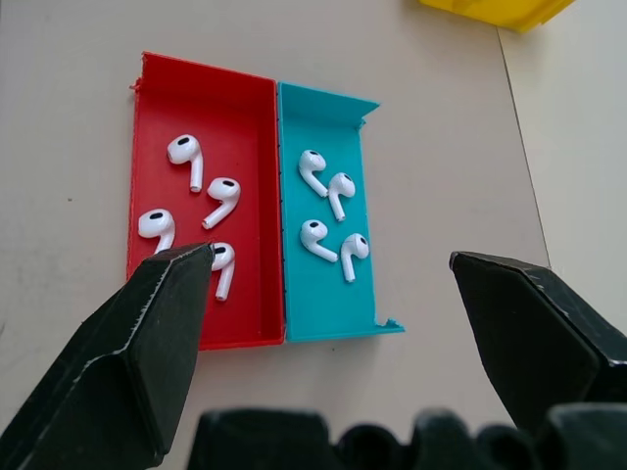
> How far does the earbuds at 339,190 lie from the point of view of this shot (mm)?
255 mm
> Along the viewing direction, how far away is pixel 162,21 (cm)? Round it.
25 cm
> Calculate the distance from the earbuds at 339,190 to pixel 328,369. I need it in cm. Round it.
11 cm
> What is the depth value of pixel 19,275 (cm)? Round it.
18 cm
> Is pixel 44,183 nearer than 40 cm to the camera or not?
yep
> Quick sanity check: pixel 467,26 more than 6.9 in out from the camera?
yep
